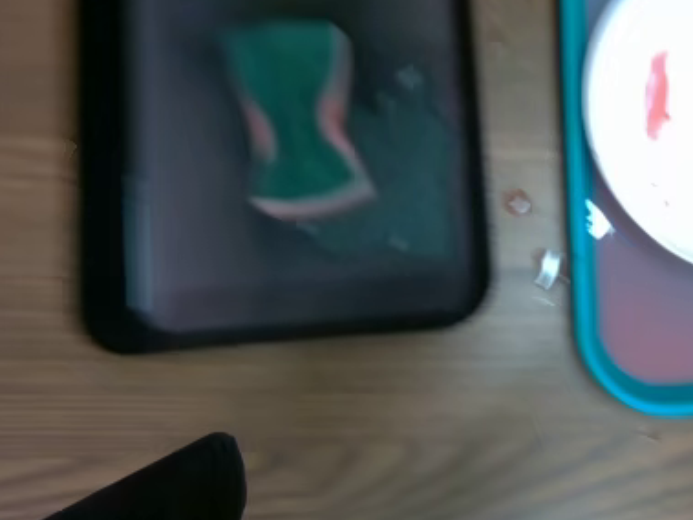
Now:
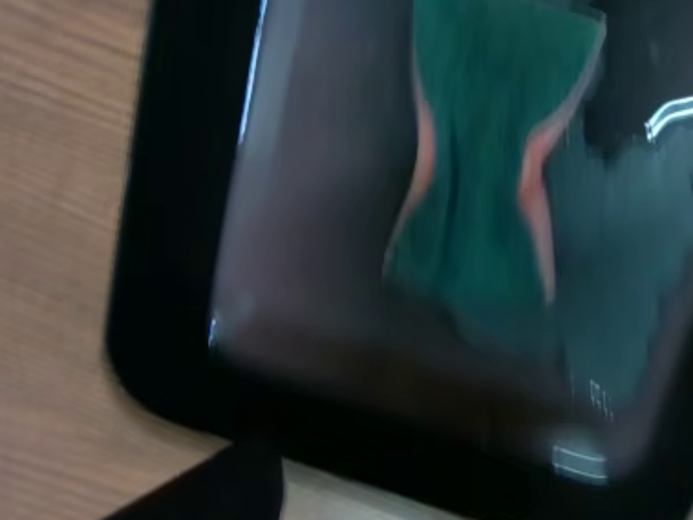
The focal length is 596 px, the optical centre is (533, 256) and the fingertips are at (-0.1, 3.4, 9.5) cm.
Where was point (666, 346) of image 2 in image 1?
[453, 207]
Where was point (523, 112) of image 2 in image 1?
[309, 87]
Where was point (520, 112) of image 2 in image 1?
[310, 87]
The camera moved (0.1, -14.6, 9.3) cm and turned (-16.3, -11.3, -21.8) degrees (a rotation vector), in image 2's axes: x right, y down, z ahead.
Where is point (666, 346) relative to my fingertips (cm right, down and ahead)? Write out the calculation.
In image 1: (453, 207)
Lens distortion: small
Corrected for the turn = (453, 207) rotated by (16.3, 11.3, 21.8) degrees = (627, 26)
Parallax in y = 26 − 346 = -320 px
Pixels from centre = 26 − 256 = -230 px
Depth = (focal length × move down − pixels from centre × move ahead) / parallax = (596 × (-14.6) − (-230) × 9.3) / (-320) = (-8701.6 − (-2139)) / (-320) = -6562.6 / (-320) = 20.5 cm
Right of the camera = (x − centre x) × depth / focal length = (666 − 533) × 20.5 / 596 = 4.6 cm
Down from the camera = (y − centre y) × depth / focal length = (346 − 256) × 20.5 / 596 = 3.1 cm
From the fingertips = (right, down, depth) − fingertips = (4.6, 3.1, 20.5) − (-0.1, 3.4, 9.5) = (4.7, -0.3, 11.0) cm
Would the fingertips close on that exact spot? no
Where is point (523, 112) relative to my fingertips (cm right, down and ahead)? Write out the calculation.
In image 1: (309, 87)
Lens distortion: small
Corrected for the turn = (309, 87) rotated by (16.3, 11.3, 21.8) degrees = (530, -162)
Parallax in y = -162 − 112 = -274 px
Pixels from centre = -162 − 256 = -418 px
Depth = (focal length × move down − pixels from centre × move ahead) / parallax = (596 × (-14.6) − (-418) × 9.3) / (-274) = (-8701.6 − (-3887.4)) / (-274) = -4814.2 / (-274) = 17.6 cm
Right of the camera = (x − centre x) × depth / focal length = (523 − 533) × 17.6 / 596 = -0.3 cm
Down from the camera = (y − centre y) × depth / focal length = (112 − 256) × 17.6 / 596 = -4.3 cm
From the fingertips = (right, down, depth) − fingertips = (-0.3, -4.3, 17.6) − (-0.1, 3.4, 9.5) = (-0.2, -7.7, 8.1) cm
Would the fingertips close on that exact spot? no
